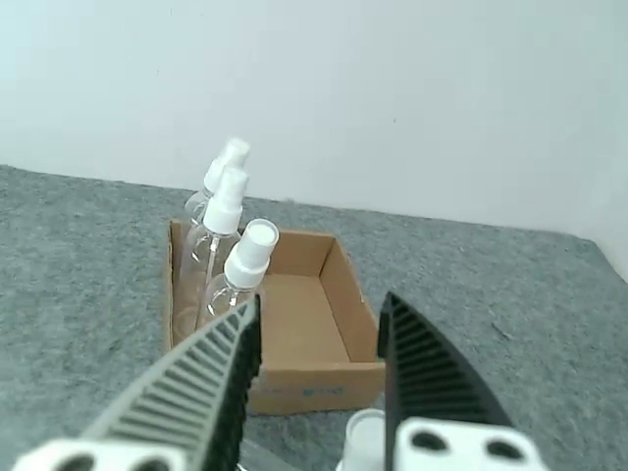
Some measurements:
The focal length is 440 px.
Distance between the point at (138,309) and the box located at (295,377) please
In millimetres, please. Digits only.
149

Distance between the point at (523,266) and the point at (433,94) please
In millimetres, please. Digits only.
262

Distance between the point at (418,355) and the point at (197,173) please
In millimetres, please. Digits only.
464

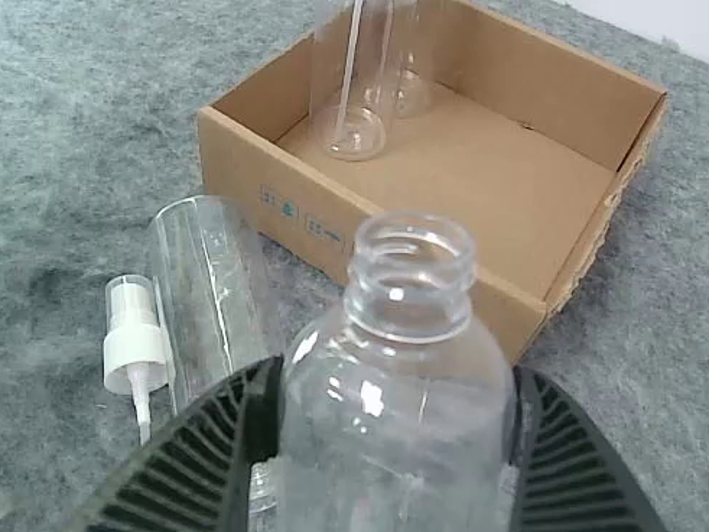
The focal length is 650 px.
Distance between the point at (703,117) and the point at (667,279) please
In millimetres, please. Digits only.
156

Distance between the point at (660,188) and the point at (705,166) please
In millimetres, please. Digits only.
45

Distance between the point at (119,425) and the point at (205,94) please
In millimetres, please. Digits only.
233

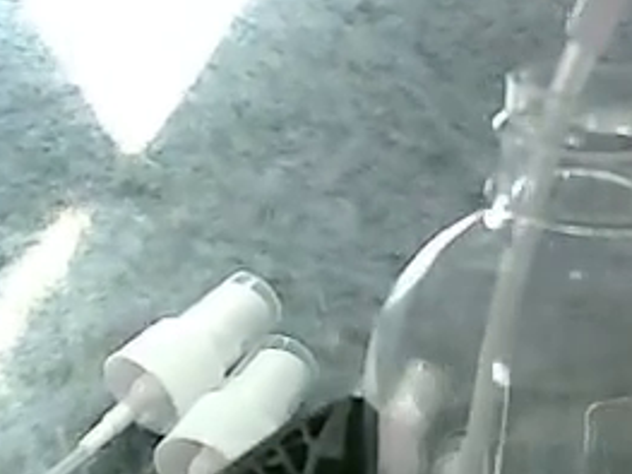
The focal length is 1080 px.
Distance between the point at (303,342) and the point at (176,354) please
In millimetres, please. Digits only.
37

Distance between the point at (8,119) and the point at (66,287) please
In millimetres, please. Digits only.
61

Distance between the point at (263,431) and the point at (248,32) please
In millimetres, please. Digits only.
157

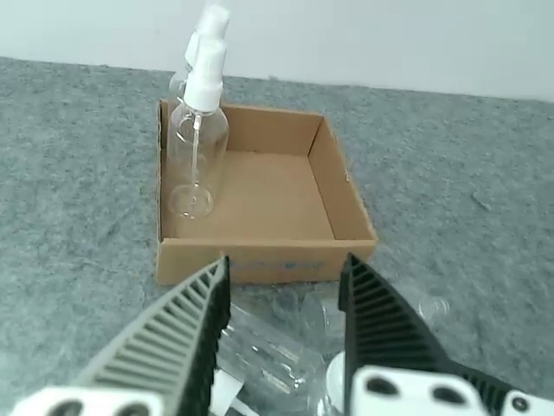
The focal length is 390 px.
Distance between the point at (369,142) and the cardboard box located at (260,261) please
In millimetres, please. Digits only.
277

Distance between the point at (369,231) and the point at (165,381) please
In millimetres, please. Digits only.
317

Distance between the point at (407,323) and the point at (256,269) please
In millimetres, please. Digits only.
265

